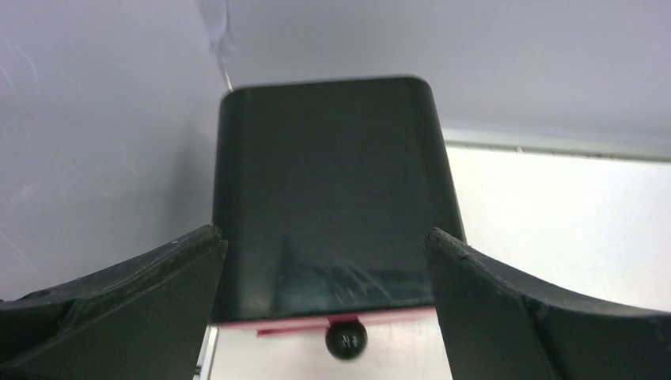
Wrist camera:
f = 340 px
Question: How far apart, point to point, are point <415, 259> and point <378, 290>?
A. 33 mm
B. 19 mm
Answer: A

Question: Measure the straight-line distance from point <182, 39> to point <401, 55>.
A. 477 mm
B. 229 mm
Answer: B

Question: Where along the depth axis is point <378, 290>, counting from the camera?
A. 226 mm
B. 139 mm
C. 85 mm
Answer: A

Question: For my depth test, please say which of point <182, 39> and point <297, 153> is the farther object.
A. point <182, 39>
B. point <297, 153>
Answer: A

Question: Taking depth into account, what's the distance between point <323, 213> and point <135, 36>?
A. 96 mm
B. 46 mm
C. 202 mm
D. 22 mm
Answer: C

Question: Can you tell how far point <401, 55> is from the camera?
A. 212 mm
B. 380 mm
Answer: B

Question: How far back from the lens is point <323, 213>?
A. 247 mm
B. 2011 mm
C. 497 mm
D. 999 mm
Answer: A

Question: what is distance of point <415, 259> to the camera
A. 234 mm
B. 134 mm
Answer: A

